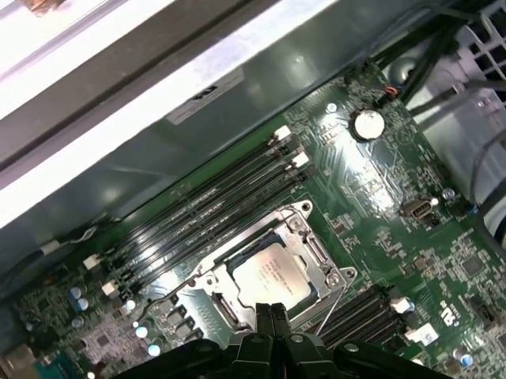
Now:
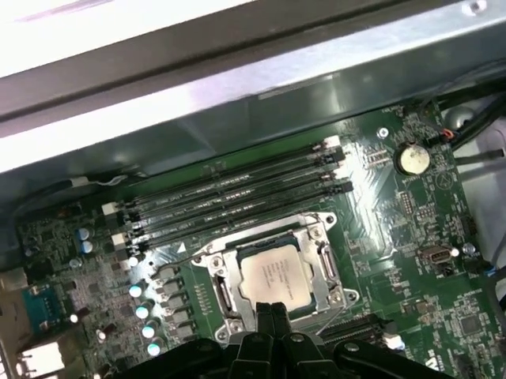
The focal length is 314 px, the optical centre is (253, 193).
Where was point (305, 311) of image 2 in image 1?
[308, 302]
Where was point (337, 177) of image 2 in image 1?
[298, 165]
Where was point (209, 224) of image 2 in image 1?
[192, 247]
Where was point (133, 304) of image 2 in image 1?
[144, 344]
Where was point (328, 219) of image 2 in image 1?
[304, 206]
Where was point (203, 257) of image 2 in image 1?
[196, 279]
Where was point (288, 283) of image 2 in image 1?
[283, 280]
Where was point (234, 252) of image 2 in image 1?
[223, 266]
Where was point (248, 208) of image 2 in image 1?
[224, 220]
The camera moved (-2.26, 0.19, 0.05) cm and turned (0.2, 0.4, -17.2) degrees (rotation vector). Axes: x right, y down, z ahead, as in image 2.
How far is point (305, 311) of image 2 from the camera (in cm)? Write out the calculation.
Match in image 1: (308, 302)
Lens distortion: small
Without the rotation = (308, 302) rotated by (-0.2, -0.4, 17.2) degrees = (271, 314)
Shift in x = 271 − 305 = -34 px
Pixels from centre = 271 − 253 = 18 px
Depth = (focal length × move right − pixels from centre × move ahead) / shift = (314 × (-2.26) − 18 × 0.05) / (-34) = (-709.64 − 0.9) / (-34) = -710.54 / (-34) = 20.9 cm
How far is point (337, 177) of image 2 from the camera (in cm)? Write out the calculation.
Match in image 1: (298, 165)
Lens distortion: small
Without the rotation = (298, 165) rotated by (-0.2, -0.4, 17.2) degrees = (302, 180)
Shift in x = 302 − 337 = -35 px
Pixels from centre = 302 − 253 = 49 px
Depth = (focal length × move right − pixels from centre × move ahead) / shift = (314 × (-2.26) − 49 × 0.05) / (-35) = (-709.64 − 2.45) / (-35) = -712.09 / (-35) = 20.3 cm
